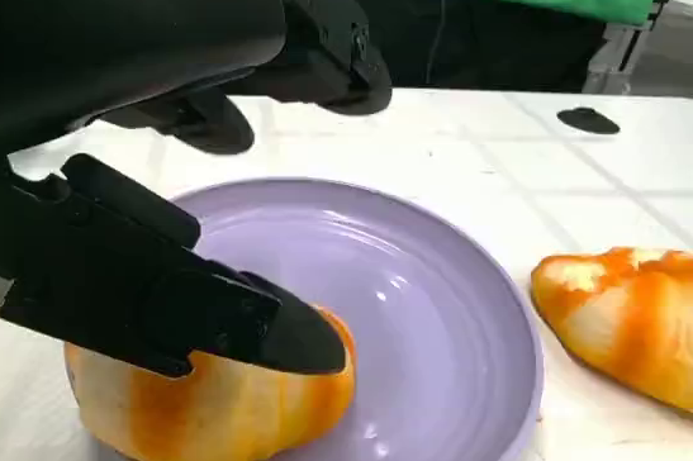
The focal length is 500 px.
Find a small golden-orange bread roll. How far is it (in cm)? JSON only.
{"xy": [224, 418], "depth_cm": 14.4}
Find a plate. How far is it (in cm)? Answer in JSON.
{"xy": [444, 412], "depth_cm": 19.7}
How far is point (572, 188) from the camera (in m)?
0.374
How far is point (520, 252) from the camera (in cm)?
30.0
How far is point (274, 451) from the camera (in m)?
0.161
